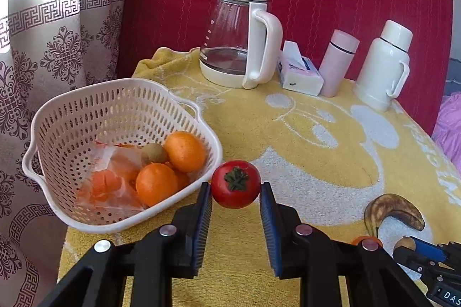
- For someone behind the camera facing the same way, is the banana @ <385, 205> on their left-hand side?
- no
- To set a cup at the far left of the pair in the image, next to which object should it go, the tomato @ <235, 183> or the banana?
- the tomato
- Should the photographer's focus distance for the banana be set farther or nearer compared with that for the tomato @ <235, 183>?
- farther
